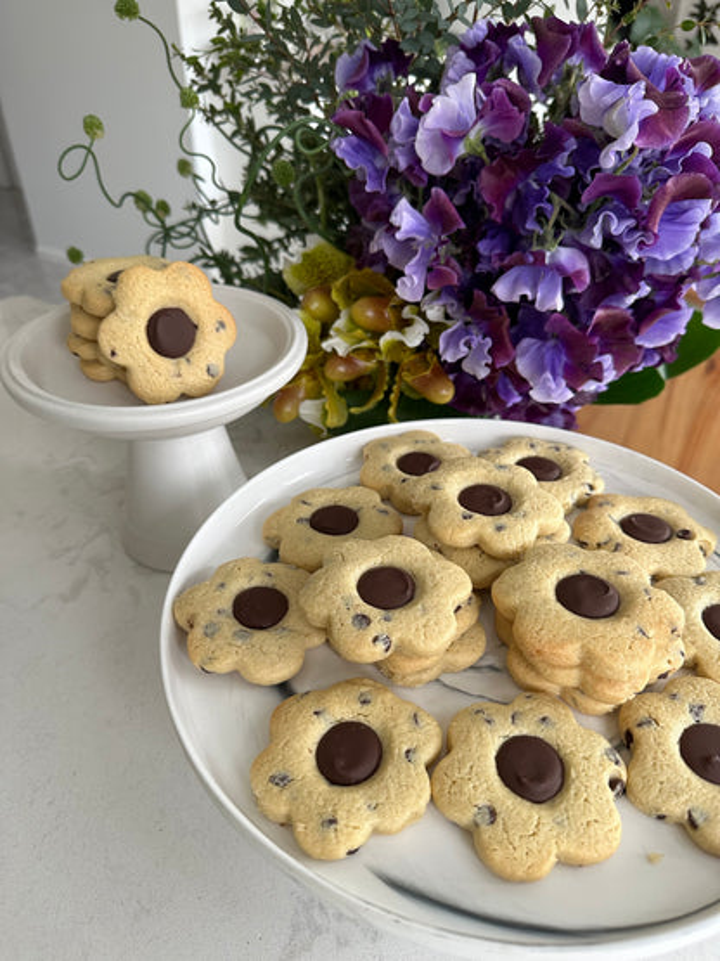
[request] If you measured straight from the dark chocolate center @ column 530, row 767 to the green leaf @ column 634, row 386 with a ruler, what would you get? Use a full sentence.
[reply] The segment joining the dark chocolate center @ column 530, row 767 and the green leaf @ column 634, row 386 has a length of 244 mm.
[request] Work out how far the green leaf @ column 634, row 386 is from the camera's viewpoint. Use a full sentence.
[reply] The camera is separated from the green leaf @ column 634, row 386 by 551 mm.
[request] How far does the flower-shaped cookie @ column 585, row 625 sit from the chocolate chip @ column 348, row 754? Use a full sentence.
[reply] The distance of the chocolate chip @ column 348, row 754 from the flower-shaped cookie @ column 585, row 625 is about 95 mm.
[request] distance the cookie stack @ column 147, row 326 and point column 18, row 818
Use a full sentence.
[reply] The estimated distance from point column 18, row 818 to the cookie stack @ column 147, row 326 is 206 mm.
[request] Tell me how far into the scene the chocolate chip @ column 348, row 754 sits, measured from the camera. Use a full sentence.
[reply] The camera's distance to the chocolate chip @ column 348, row 754 comes out to 371 mm.
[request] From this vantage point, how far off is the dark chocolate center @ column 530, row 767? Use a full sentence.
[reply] Relative to the camera, the dark chocolate center @ column 530, row 767 sits at a depth of 370 mm.
